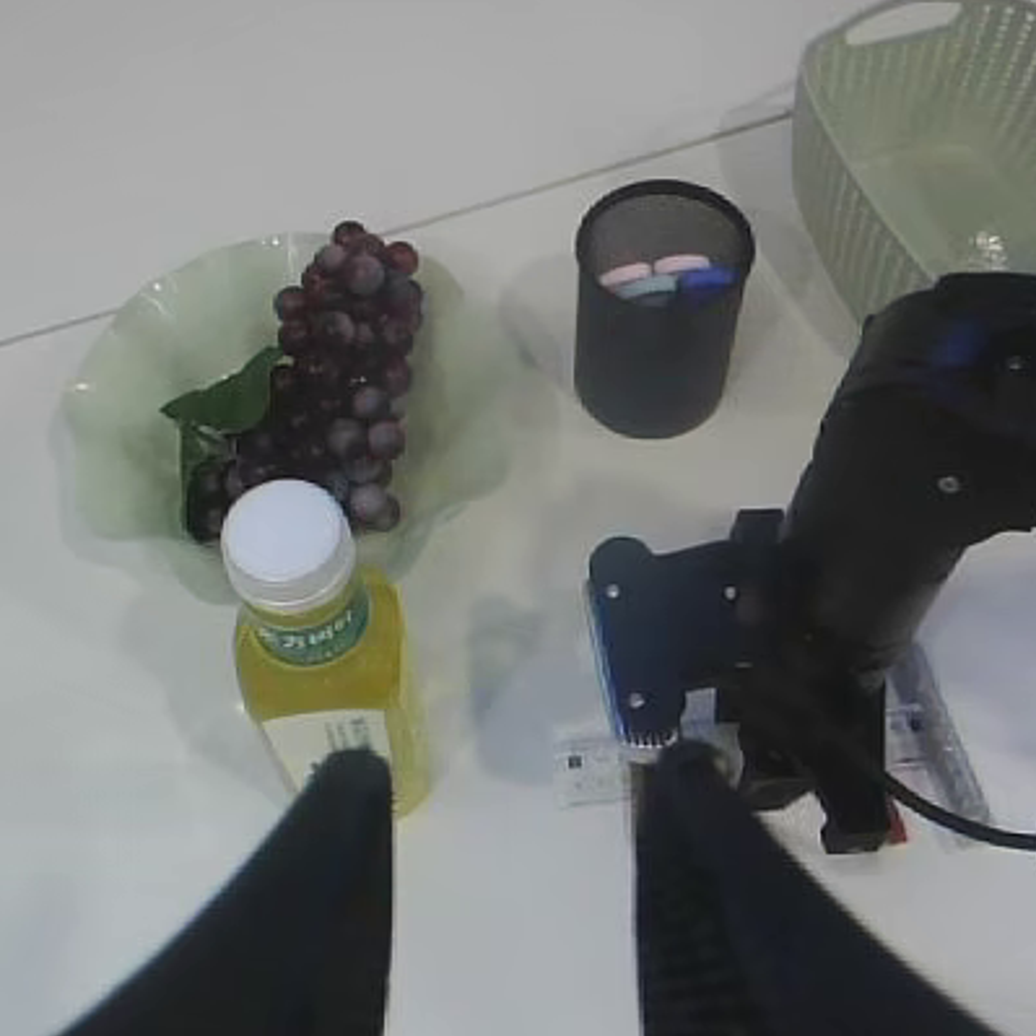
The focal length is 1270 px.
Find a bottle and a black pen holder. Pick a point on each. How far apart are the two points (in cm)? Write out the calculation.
Bottle: pixel (312, 660), depth ~ 43.3 cm
Black pen holder: pixel (668, 307), depth ~ 56.9 cm
Gap in the image plane ~ 19.8 cm
Depth gap = 56.9 - 43.3 = 13.6 cm
Straight-line distance = sqrt(gap in the image plane**2 + depth gap**2) = sqrt(19.8**2 + 13.6**2) = 24.0 cm
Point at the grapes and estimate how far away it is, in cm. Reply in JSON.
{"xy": [331, 375], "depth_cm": 59.6}
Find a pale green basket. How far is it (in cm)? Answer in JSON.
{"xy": [1008, 144], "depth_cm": 73.6}
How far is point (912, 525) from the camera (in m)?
0.39
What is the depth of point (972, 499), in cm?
37.2
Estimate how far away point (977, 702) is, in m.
0.58
